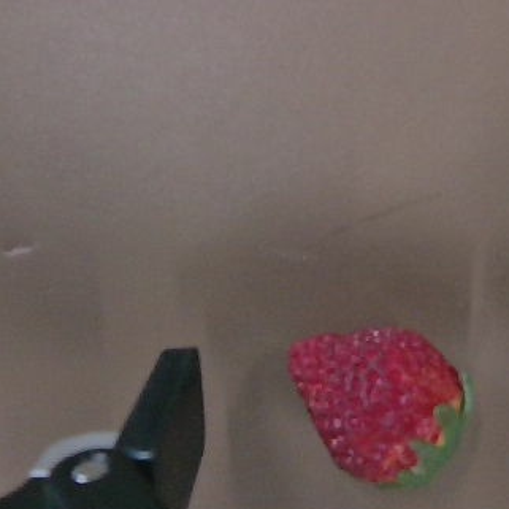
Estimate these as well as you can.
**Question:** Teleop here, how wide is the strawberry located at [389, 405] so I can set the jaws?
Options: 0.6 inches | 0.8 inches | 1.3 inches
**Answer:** 1.3 inches

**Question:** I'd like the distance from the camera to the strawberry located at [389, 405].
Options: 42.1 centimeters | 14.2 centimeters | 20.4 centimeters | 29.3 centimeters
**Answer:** 14.2 centimeters

